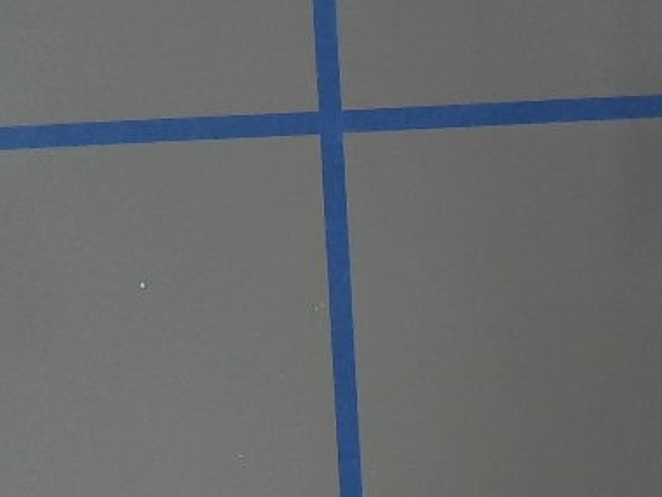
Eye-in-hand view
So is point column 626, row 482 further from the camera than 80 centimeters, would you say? no
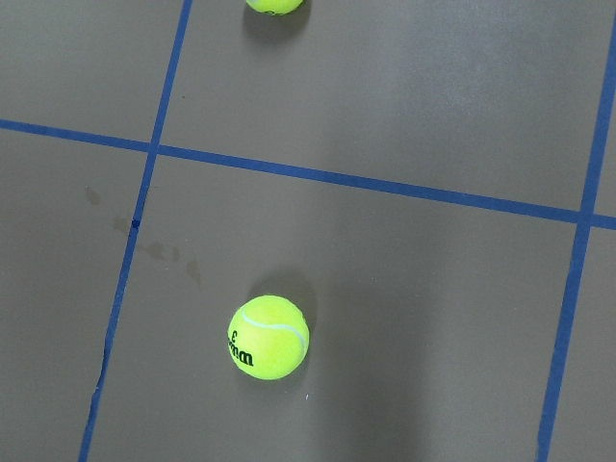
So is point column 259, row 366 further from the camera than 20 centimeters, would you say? yes
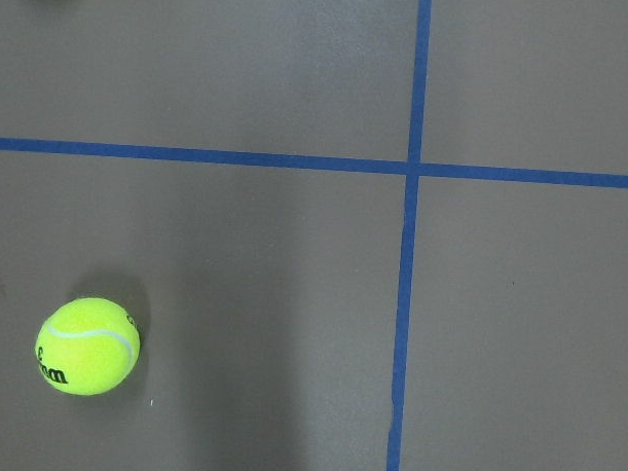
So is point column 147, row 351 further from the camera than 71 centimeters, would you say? no
